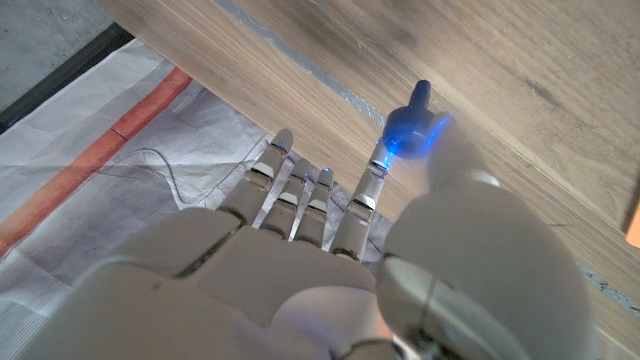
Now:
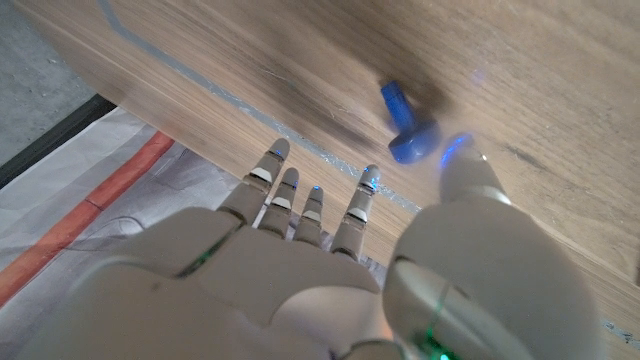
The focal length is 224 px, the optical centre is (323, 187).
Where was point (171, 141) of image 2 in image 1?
[189, 79]
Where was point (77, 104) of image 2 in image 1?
[96, 32]
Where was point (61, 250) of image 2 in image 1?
[93, 173]
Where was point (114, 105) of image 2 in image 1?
[132, 36]
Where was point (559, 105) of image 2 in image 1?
[585, 32]
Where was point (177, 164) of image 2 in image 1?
[195, 103]
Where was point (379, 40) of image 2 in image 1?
out of view
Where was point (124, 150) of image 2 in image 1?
[144, 84]
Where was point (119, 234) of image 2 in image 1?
[143, 164]
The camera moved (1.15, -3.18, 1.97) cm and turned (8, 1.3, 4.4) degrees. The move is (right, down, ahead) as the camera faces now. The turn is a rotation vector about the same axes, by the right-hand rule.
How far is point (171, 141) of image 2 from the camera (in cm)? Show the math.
Match in image 1: (189, 79)
Lens distortion: small, but non-square pixels can throw off triangulation
Depth by eye ≈ 46.8 cm
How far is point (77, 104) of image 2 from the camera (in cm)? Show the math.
Match in image 1: (96, 32)
Lens distortion: small, but non-square pixels can throw off triangulation
Depth by eye ≈ 44.2 cm
